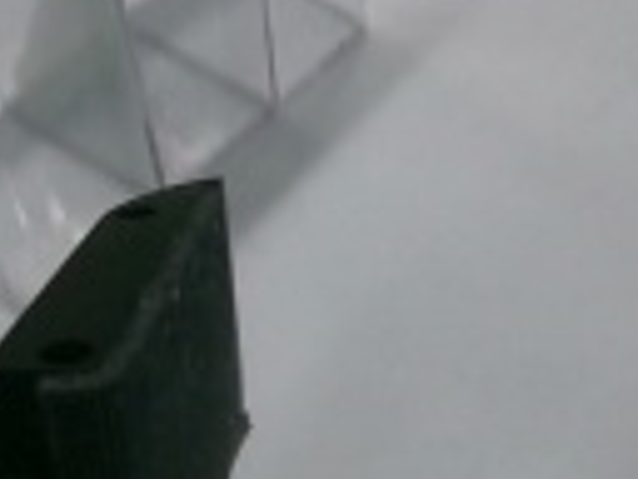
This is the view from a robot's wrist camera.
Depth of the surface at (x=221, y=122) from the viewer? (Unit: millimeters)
Somewhere near 277mm.
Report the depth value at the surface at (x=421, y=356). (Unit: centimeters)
The surface at (x=421, y=356) sits about 24cm away.
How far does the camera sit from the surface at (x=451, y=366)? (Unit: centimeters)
24cm from the camera.
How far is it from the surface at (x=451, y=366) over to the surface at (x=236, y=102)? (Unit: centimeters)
Roughly 9cm in a straight line.
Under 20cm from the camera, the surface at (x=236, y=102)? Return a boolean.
false
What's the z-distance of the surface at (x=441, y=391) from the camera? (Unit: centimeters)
Roughly 23cm.
